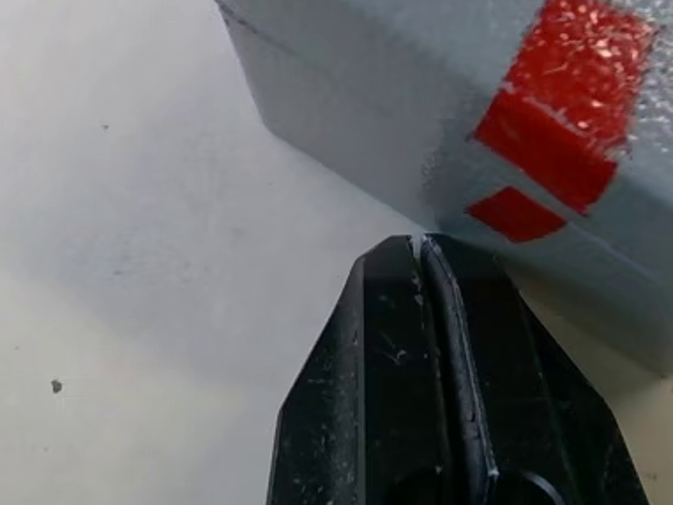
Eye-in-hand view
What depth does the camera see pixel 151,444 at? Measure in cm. 10 centimetres.
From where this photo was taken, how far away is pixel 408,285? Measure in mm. 79 millimetres.
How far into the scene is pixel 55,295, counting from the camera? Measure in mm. 97 millimetres.
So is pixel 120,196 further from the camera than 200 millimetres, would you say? No.
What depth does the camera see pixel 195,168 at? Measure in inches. 4 inches.
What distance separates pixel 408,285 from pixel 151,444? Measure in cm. 4 centimetres.
